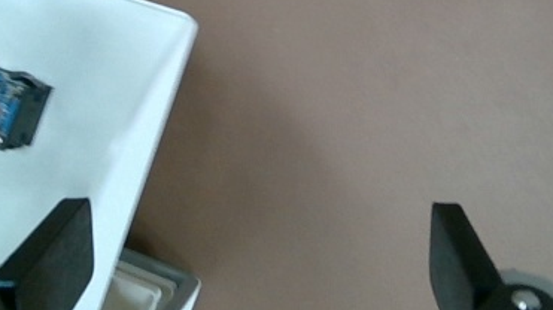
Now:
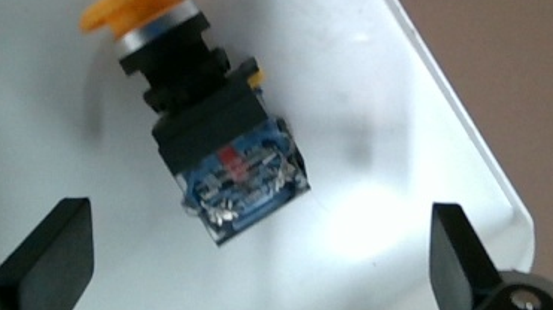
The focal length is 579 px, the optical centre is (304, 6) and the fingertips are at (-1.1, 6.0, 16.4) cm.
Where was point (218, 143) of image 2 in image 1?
out of view
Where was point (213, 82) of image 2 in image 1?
out of view
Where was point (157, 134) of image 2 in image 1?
out of view
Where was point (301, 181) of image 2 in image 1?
[41, 86]
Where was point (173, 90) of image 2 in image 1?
out of view
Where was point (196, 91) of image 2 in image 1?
out of view
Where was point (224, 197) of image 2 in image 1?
out of view
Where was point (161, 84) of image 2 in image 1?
out of view
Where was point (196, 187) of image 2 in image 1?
out of view
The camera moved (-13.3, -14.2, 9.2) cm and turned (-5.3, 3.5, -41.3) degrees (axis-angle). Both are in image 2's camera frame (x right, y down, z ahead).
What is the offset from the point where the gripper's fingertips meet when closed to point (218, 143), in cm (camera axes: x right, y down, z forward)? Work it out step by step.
In image 1: out of view, so can't triangulate
Depth ≈ 16.8 cm
Right of the camera = (x - centre x) * depth / focal length = (218 - 304) * 16.8 / 579 = -2.5 cm
Down from the camera = (y - centre y) * depth / focal length = (143 - 6) * 16.8 / 579 = 4.0 cm
From the fingertips = (right, down, depth) - fingertips = (-2.5, 4.0, 16.8) - (-1.1, 6.0, 16.4) = (-1.4, -2.0, 0.4) cm
Would closing now pinch that exact spot? no
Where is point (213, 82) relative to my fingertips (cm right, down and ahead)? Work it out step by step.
In image 1: out of view, so can't triangulate
Depth ≈ 17.2 cm
Right of the camera = (x - centre x) * depth / focal length = (213 - 304) * 17.2 / 579 = -2.7 cm
Down from the camera = (y - centre y) * depth / focal length = (82 - 6) * 17.2 / 579 = 2.3 cm
From the fingertips = (right, down, depth) - fingertips = (-2.7, 2.3, 17.2) - (-1.1, 6.0, 16.4) = (-1.6, -3.7, 0.8) cm
Would closing now pinch that exact spot? no
